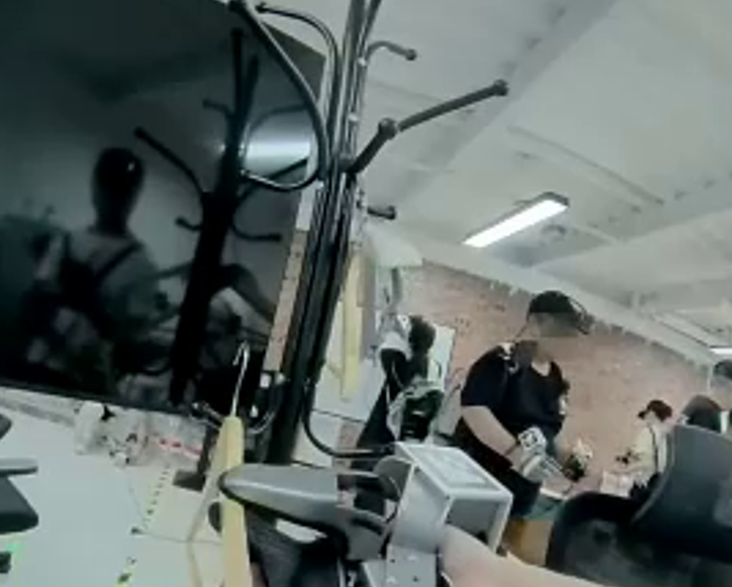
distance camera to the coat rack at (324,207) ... 538 millimeters
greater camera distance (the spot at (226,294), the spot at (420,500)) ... the spot at (226,294)
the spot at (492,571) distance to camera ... 225 millimeters
